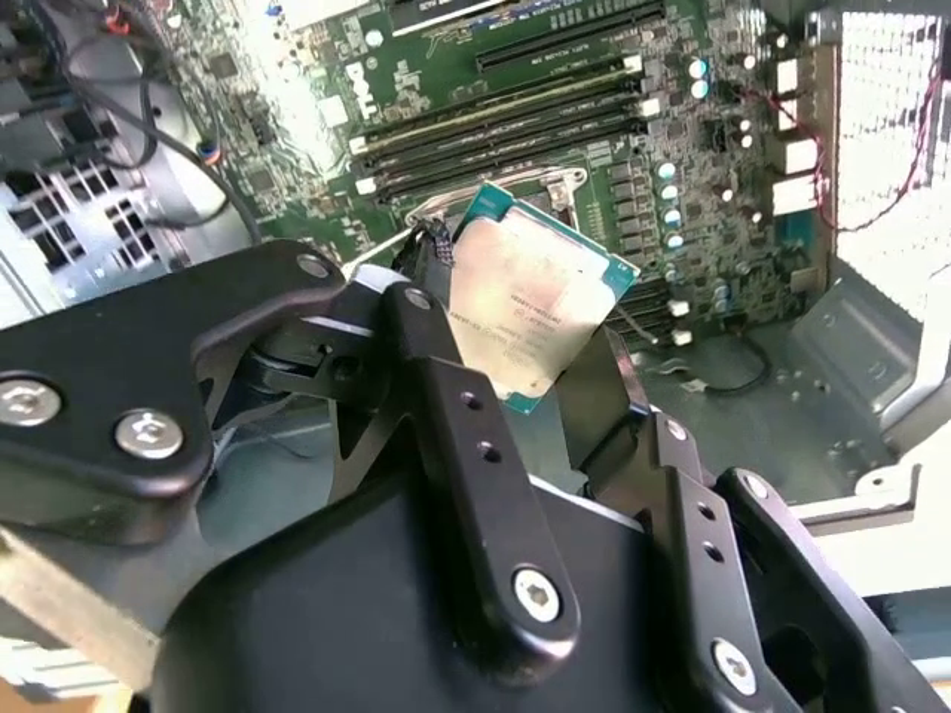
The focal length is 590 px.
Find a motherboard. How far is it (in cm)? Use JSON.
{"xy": [367, 112], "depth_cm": 30.7}
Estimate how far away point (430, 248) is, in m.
0.14
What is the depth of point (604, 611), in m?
0.08
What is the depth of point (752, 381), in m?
0.32
